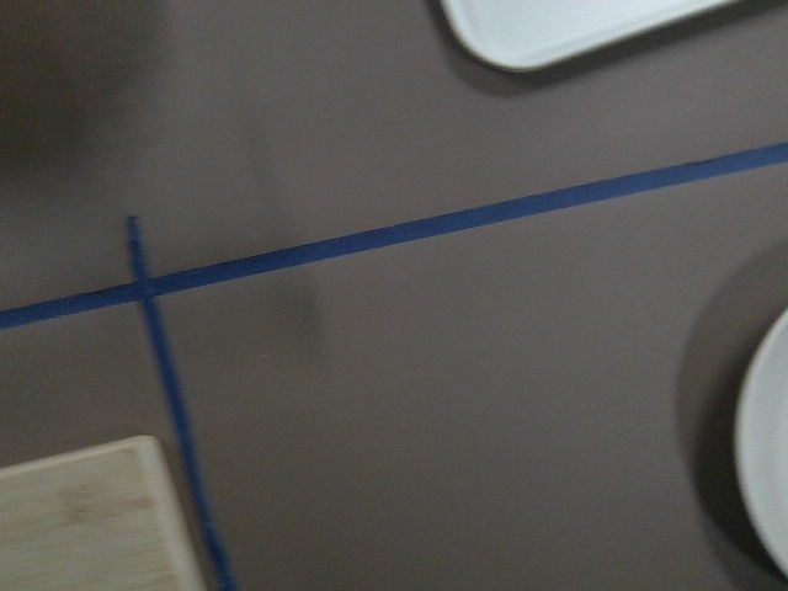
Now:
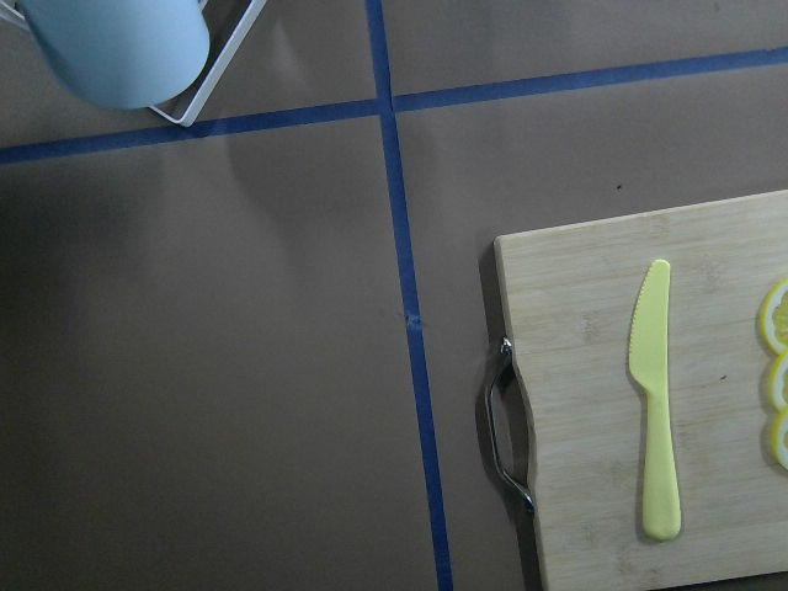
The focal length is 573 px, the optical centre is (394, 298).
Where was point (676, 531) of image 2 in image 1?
out of view
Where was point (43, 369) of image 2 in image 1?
out of view
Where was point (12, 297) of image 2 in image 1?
out of view
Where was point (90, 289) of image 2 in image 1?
out of view
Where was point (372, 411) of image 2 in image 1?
out of view
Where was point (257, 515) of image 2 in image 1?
out of view
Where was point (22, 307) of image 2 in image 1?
out of view
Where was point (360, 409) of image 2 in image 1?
out of view
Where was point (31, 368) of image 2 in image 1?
out of view
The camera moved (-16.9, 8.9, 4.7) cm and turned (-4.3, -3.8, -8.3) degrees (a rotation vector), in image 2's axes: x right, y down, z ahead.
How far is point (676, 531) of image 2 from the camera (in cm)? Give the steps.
In image 1: out of view, so can't triangulate
Estimated depth ~ 35.2 cm
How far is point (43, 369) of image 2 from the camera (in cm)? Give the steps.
In image 1: out of view, so can't triangulate
Estimated depth ~ 38.8 cm
